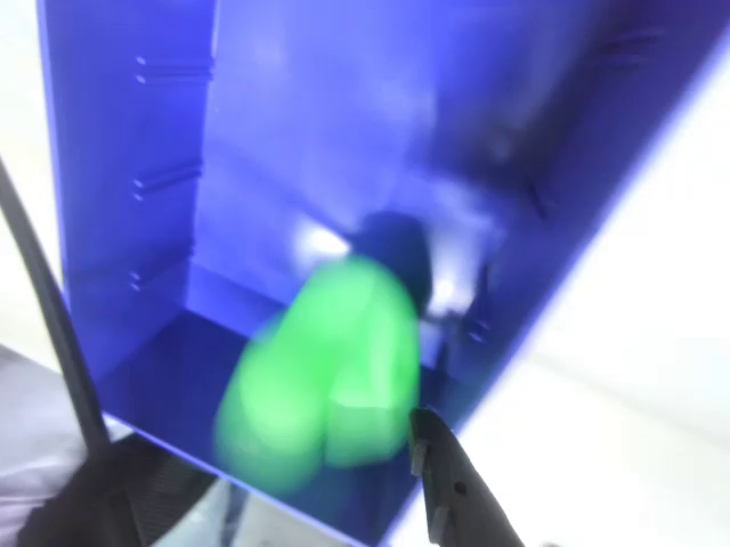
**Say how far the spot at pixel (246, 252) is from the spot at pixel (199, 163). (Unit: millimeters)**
45 mm

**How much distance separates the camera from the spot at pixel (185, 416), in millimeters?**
177 mm

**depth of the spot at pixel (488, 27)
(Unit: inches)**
5.1 in

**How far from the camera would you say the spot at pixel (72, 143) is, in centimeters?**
12.4 cm

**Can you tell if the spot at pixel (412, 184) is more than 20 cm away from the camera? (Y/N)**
N

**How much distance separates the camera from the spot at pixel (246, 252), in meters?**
0.191 m

